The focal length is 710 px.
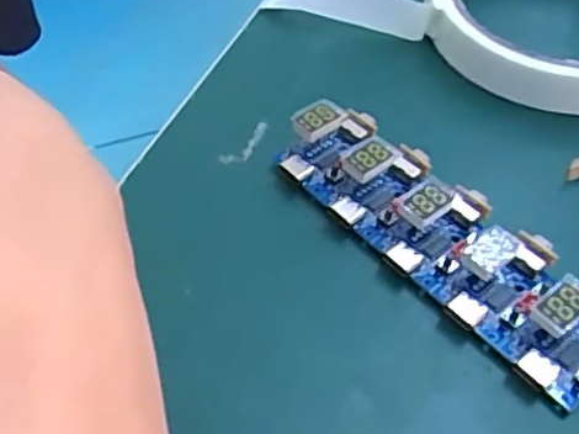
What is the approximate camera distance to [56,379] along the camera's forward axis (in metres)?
0.08

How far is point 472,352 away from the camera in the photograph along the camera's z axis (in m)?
0.19

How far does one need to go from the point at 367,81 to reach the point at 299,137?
0.06 metres

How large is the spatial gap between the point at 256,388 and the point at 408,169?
0.277 feet

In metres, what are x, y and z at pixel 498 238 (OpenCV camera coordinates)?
(0.055, 0.006, 0.198)

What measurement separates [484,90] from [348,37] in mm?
54

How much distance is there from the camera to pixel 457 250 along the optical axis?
0.20 metres

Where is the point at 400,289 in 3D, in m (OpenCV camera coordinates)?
(0.030, 0.020, 0.202)

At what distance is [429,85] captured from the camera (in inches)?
10.43

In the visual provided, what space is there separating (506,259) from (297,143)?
0.07 meters

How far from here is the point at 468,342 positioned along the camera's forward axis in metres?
0.19

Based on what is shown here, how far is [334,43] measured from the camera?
275mm

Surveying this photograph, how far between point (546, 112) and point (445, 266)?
0.258 feet

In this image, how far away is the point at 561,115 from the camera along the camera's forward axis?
0.25m

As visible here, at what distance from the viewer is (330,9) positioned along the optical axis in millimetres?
268

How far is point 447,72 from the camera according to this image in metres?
0.26

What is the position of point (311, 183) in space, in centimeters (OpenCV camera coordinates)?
(0.6, -1.0, 22.0)

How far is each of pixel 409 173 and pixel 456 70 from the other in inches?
2.21
